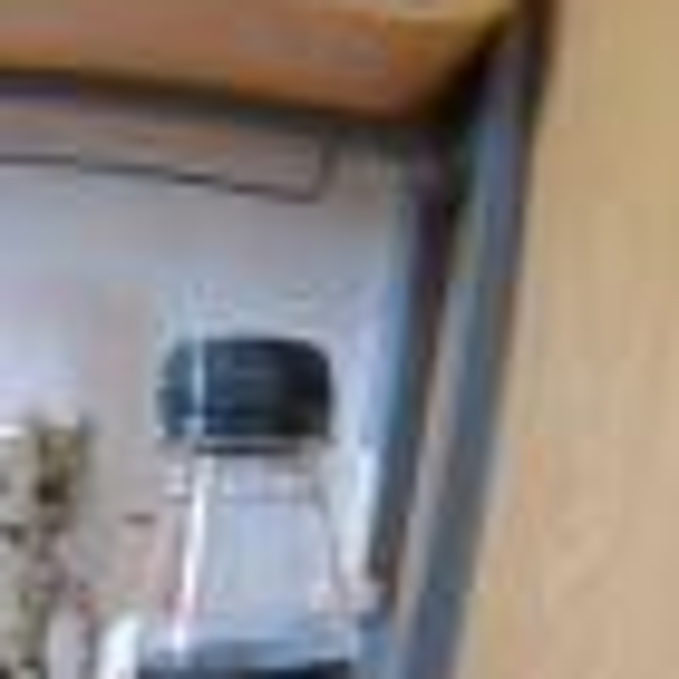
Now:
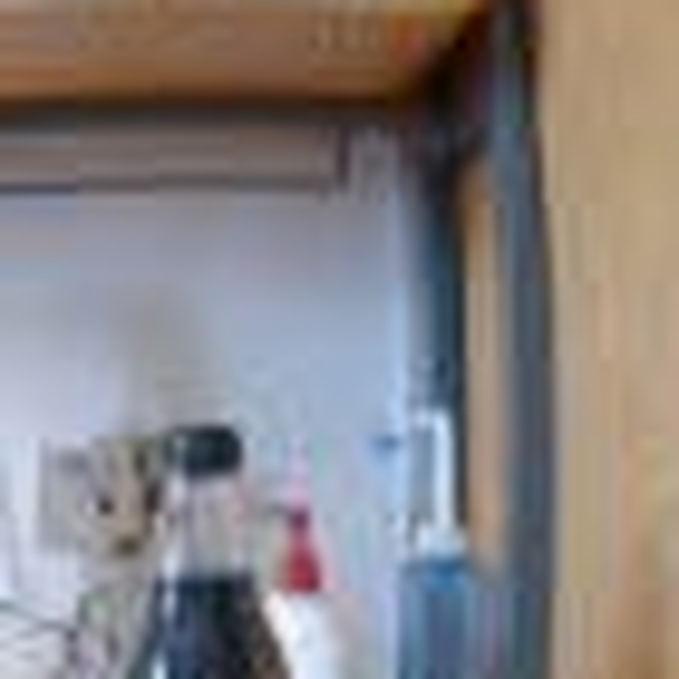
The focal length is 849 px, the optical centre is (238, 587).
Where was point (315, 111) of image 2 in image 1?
[307, 121]
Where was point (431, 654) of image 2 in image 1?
out of view
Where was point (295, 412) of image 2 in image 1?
hidden
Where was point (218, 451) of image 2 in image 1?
moved
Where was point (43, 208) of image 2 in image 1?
[28, 184]
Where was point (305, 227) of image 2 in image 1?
[288, 246]
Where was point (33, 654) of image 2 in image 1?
out of view
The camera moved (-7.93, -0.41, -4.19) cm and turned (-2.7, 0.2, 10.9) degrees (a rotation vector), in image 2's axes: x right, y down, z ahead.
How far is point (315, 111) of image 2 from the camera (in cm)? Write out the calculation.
In image 1: (307, 121)
Lens distortion: too large to triangulate
Depth by eye ≈ 58.2 cm
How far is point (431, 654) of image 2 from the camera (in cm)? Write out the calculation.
In image 1: out of view, so can't triangulate
Depth by eye ≈ 59.9 cm
